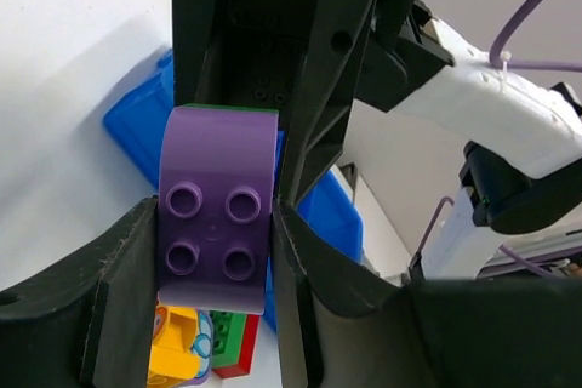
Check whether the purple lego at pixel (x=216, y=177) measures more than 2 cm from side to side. Yes
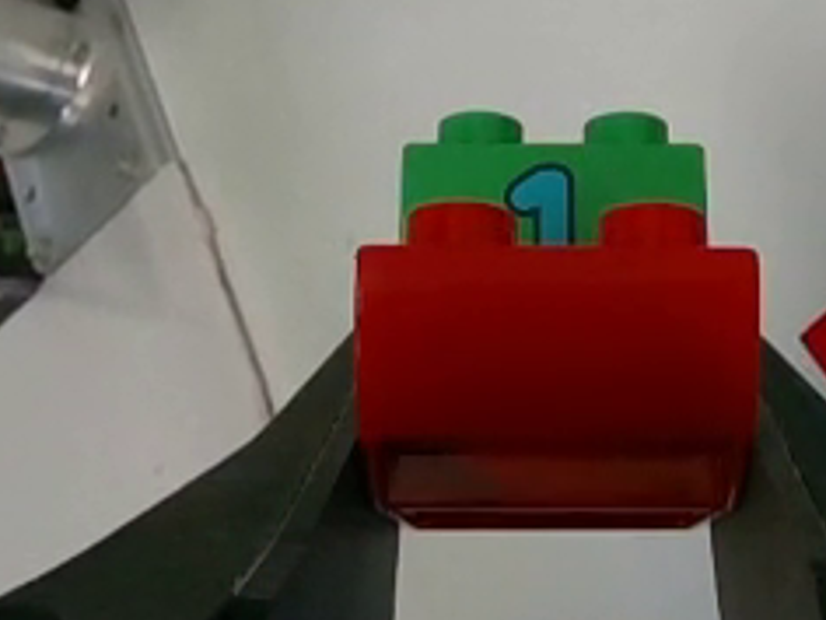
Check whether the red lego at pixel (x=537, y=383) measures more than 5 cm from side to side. No
